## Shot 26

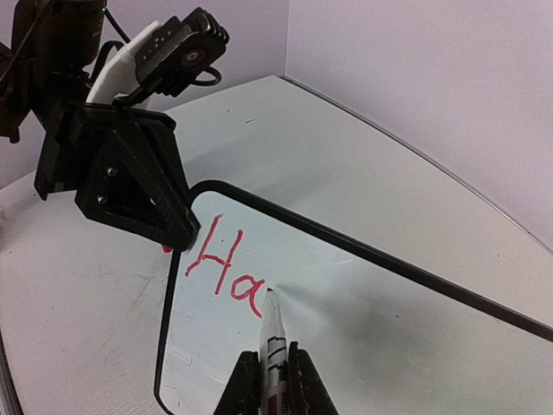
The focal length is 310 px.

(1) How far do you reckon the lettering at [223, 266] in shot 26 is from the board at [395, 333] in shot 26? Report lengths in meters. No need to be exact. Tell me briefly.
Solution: ~0.10 metres
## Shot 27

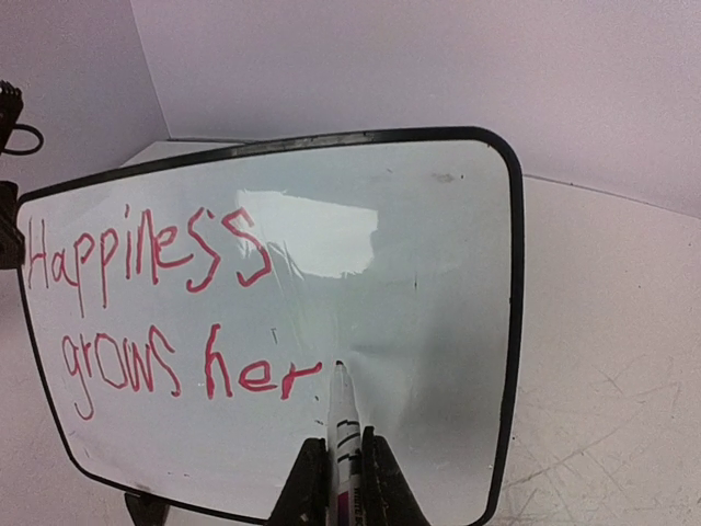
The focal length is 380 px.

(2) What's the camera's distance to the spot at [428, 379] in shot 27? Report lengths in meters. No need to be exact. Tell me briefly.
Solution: Estimated at 0.16 metres.
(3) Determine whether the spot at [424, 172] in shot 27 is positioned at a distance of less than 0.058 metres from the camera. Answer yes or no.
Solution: no
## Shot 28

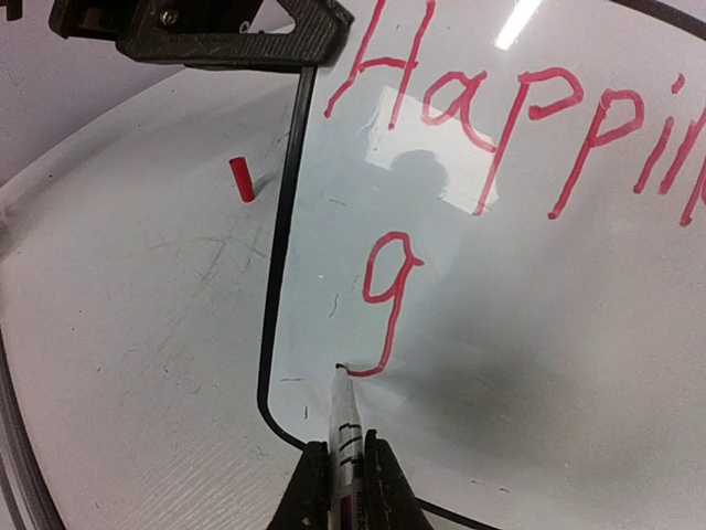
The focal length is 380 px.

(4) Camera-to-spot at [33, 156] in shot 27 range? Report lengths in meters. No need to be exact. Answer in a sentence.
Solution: The camera is 0.51 metres from the spot at [33, 156] in shot 27.
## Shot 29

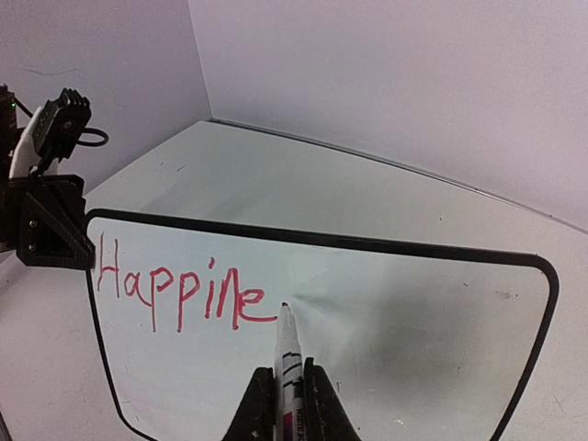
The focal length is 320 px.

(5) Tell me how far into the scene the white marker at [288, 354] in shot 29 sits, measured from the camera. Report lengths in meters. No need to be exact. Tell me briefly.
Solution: That's 0.10 metres.
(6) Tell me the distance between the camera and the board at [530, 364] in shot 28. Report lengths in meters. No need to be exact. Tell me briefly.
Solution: Close to 0.11 metres.
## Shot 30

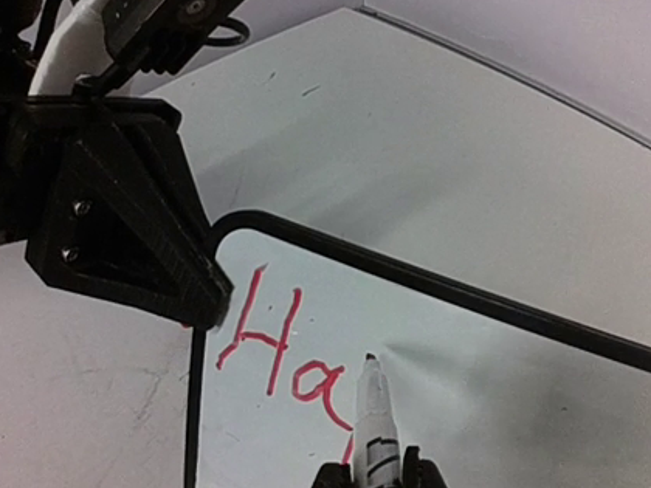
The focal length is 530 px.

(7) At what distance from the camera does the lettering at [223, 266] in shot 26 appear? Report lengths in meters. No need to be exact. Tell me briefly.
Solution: Somewhere near 0.16 metres.
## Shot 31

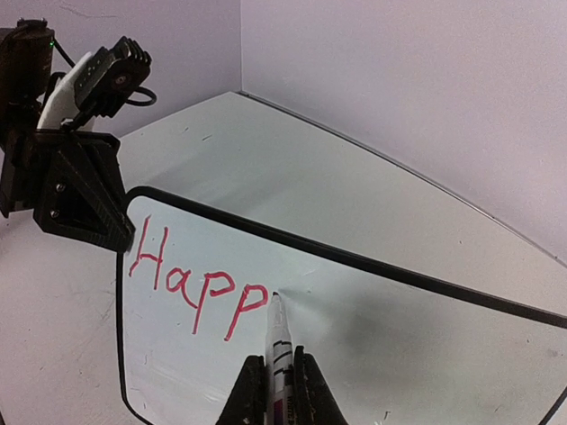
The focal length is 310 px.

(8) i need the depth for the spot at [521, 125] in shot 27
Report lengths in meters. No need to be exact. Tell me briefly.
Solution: Maybe 0.47 metres.
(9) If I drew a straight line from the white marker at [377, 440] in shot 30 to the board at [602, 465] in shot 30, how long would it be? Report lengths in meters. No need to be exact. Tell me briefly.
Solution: Roughly 0.08 metres.
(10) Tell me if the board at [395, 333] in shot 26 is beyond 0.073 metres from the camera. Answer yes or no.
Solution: yes
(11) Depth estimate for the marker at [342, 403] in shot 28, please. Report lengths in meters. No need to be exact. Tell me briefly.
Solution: Depth: 0.11 metres.
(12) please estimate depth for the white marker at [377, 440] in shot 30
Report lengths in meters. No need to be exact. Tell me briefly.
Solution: 0.10 metres, roughly.
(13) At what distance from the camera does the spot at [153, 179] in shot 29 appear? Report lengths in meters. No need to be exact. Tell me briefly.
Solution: Looks like 0.60 metres.
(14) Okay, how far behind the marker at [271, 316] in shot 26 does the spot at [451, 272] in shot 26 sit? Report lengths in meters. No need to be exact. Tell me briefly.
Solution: Close to 0.24 metres.
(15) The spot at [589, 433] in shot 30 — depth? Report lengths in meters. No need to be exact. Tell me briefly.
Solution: 0.13 metres, roughly.
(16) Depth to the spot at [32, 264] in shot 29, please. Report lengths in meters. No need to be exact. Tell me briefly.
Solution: Estimated at 0.20 metres.
